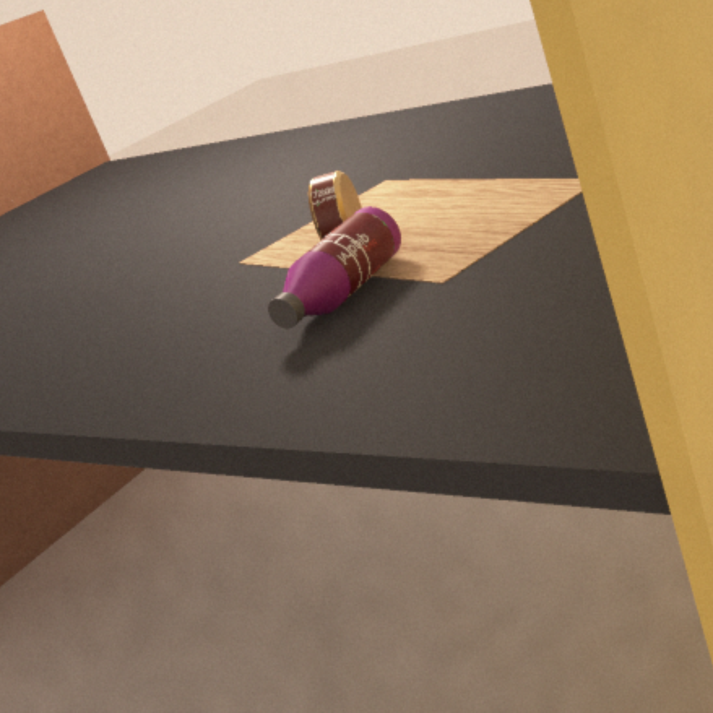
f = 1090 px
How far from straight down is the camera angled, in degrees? 68 degrees
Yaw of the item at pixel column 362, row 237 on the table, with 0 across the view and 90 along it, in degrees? 59 degrees
